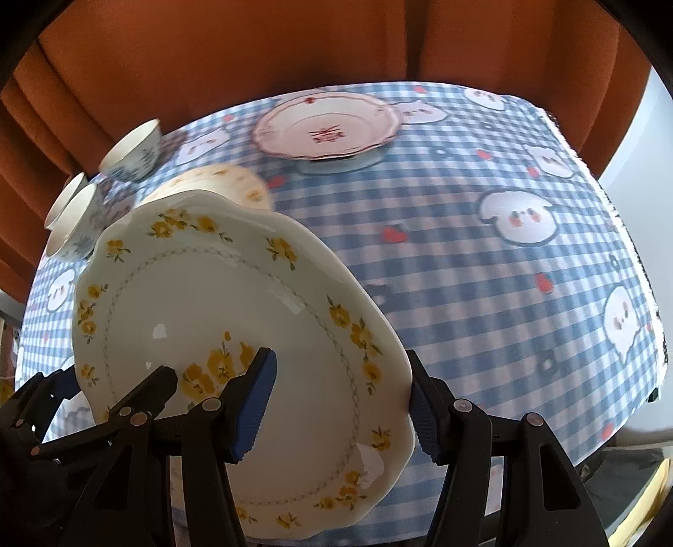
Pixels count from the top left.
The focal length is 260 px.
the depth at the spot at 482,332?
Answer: 17.6 centimeters
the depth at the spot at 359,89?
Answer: 33.8 centimeters
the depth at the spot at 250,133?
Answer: 31.9 centimeters
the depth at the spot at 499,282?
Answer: 19.1 centimeters
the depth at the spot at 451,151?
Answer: 26.6 centimeters
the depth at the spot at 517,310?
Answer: 17.9 centimeters
